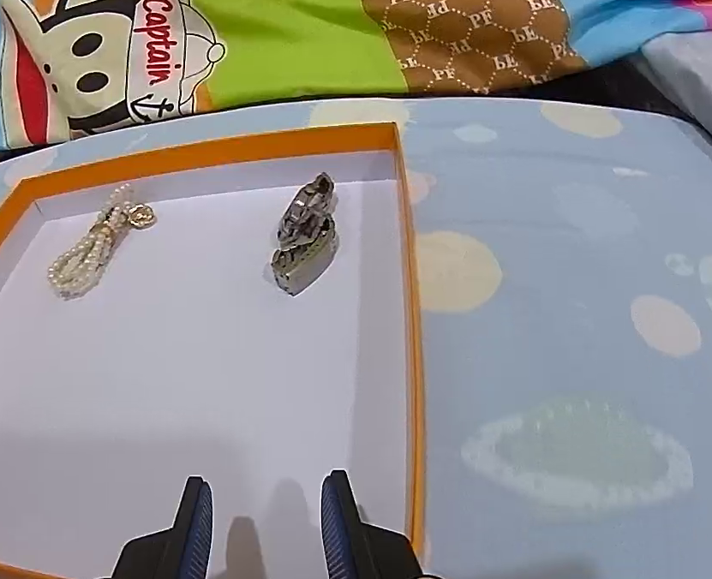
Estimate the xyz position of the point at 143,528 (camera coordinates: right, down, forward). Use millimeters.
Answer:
(-63, 71, 138)

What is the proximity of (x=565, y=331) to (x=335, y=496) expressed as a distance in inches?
4.50

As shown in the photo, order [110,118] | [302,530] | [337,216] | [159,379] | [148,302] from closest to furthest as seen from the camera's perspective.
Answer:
[302,530] → [159,379] → [148,302] → [337,216] → [110,118]

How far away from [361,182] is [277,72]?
0.198m

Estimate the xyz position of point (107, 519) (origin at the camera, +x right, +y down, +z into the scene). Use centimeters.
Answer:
(-7.6, 7.1, 14.1)

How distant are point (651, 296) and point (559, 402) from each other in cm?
6.9

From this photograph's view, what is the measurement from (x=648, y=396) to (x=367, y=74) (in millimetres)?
320

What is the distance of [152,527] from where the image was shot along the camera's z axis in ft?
0.454

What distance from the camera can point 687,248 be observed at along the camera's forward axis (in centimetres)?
20.8

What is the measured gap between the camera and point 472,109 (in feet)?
1.018

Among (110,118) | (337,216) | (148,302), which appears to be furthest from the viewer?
(110,118)

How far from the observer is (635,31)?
12.81 inches

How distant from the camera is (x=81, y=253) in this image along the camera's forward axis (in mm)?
229

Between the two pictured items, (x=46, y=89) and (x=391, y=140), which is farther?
(x=46, y=89)

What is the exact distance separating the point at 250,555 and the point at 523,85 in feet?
1.207

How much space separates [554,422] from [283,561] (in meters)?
0.092

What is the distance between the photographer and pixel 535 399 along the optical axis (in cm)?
16.1

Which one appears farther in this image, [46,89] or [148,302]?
[46,89]

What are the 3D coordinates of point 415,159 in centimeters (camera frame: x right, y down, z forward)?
(3.2, -6.8, 27.0)

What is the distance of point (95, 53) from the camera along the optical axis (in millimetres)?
382

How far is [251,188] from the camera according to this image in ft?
0.856

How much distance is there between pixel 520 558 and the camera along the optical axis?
4.92 inches

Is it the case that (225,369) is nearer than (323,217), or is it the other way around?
(225,369)
